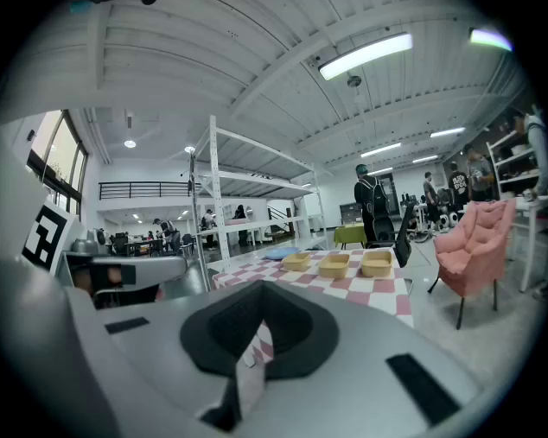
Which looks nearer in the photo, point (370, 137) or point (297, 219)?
point (297, 219)

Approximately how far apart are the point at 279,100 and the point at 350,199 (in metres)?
4.466

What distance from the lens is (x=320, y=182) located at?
5.493 m

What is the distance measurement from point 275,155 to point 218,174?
3.167ft

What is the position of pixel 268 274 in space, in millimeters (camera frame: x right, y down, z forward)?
(-26, 269, 604)

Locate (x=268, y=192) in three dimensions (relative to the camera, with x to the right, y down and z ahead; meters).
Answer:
(-0.081, -0.387, 1.851)

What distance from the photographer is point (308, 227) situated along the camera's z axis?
2.705 meters

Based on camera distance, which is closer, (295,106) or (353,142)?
(295,106)

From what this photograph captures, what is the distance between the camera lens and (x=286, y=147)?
9.300ft

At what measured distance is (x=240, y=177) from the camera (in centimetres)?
105.2

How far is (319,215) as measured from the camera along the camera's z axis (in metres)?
2.191

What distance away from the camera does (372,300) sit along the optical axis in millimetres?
265

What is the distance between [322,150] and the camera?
3586mm

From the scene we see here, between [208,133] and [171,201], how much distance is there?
19.069ft

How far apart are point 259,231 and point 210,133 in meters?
4.019

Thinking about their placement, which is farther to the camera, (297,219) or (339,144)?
(339,144)

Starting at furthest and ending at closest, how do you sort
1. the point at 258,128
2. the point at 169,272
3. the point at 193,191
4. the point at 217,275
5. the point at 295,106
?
the point at 258,128
the point at 295,106
the point at 193,191
the point at 217,275
the point at 169,272

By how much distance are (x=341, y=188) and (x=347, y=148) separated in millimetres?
1849

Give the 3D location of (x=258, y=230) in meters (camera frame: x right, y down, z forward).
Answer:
(-0.601, 0.424, 4.842)

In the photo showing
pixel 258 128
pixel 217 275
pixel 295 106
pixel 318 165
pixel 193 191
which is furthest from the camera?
pixel 318 165

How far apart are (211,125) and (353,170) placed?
5.371 m

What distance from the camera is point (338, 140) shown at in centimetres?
305.3

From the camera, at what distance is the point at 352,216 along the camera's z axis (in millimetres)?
4948
